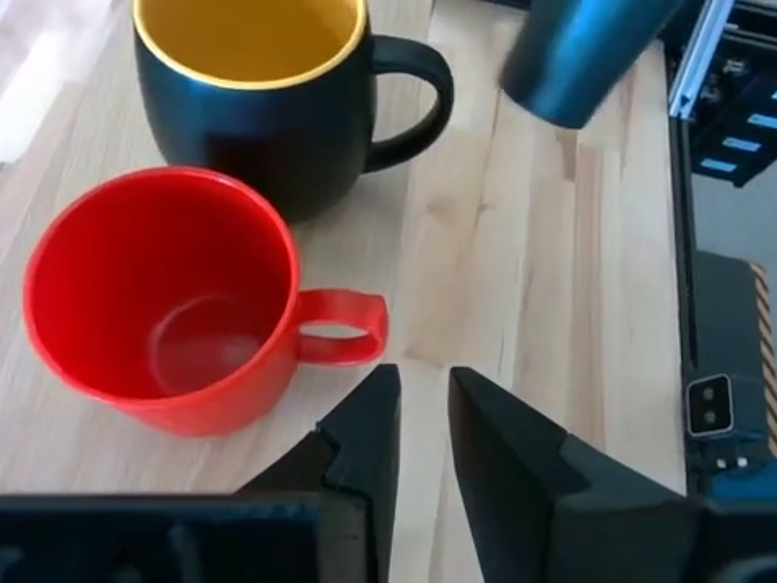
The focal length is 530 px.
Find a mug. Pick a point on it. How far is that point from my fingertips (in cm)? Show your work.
Where the fingertips would meet: at (427, 389), depth ≈ 11.0 cm
Mug: at (282, 90), depth ≈ 18.3 cm
Ahead = object depth − fingertip depth = 18.3 − 11.0 = 7.3 cm
Right of the fingertips ≈ -4.4 cm
Down from the fingertips ≈ -9.2 cm
Straight-line distance = √(ahead² + right² + down²) = √(7.3² + (-4.4)² + (-9.2)²) = 12.5 cm
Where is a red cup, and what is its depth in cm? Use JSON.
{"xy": [166, 304], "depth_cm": 24.8}
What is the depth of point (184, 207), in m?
0.201
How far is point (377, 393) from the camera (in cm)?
9.1
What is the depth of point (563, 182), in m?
0.506
